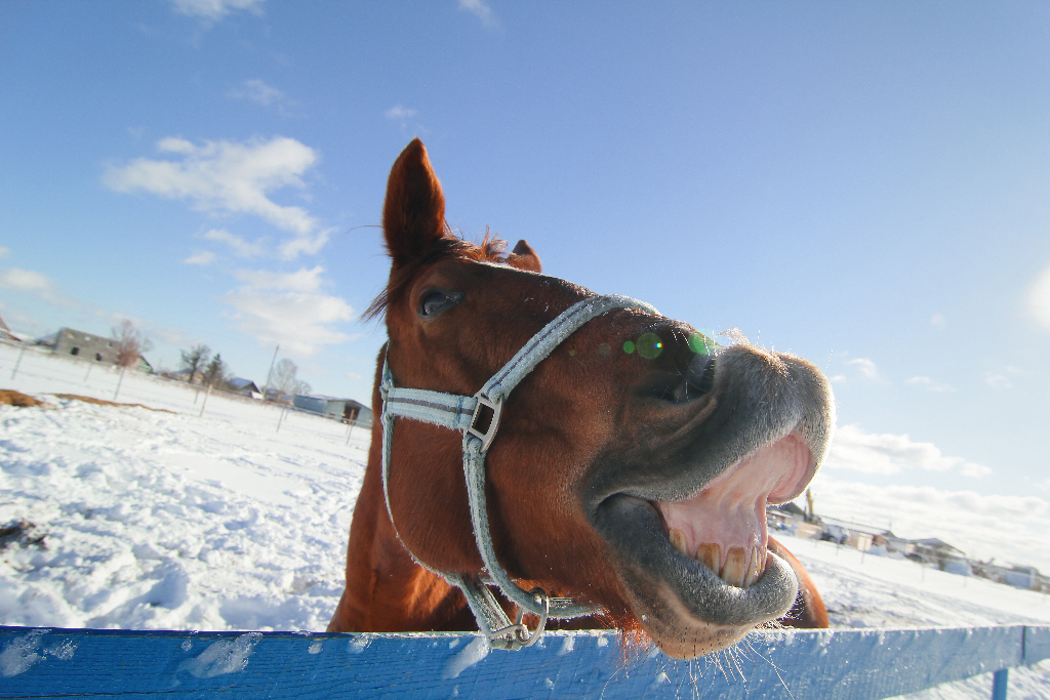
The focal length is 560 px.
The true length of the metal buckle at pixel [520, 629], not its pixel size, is 7.5 cm.
